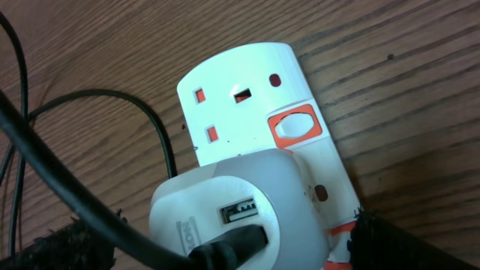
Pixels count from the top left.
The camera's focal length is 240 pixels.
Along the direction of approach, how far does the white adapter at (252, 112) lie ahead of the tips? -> 1.5 inches
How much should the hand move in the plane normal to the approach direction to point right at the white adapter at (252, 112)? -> right: 0.3 inches and up: 1.2 inches
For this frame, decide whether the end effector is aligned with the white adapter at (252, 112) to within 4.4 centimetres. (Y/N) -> Y
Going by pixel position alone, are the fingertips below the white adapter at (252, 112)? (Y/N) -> Y
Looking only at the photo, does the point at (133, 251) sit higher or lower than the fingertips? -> lower
